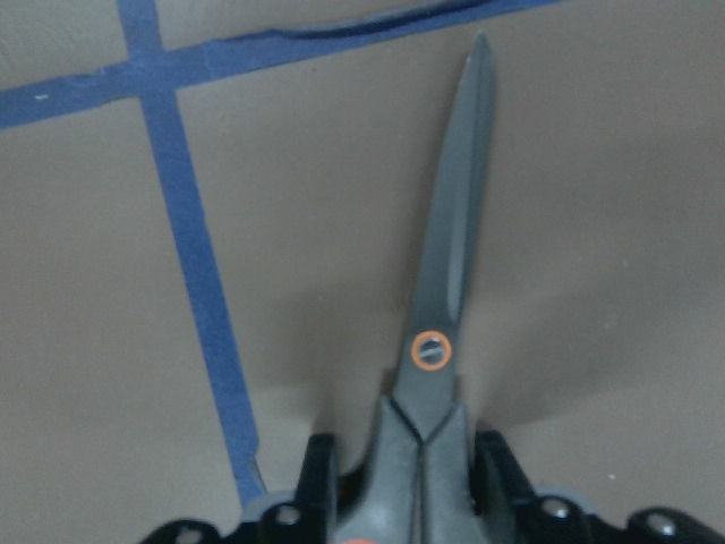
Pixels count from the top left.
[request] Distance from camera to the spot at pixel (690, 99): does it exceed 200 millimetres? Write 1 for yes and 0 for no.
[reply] 0
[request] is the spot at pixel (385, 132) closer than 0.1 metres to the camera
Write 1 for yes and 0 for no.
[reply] 0
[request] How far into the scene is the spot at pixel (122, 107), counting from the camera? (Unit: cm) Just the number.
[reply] 14.3
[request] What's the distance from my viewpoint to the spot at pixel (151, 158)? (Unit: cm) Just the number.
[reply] 14.5
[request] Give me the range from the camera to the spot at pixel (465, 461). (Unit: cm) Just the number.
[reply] 14.0
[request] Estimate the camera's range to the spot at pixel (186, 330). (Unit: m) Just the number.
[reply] 0.150
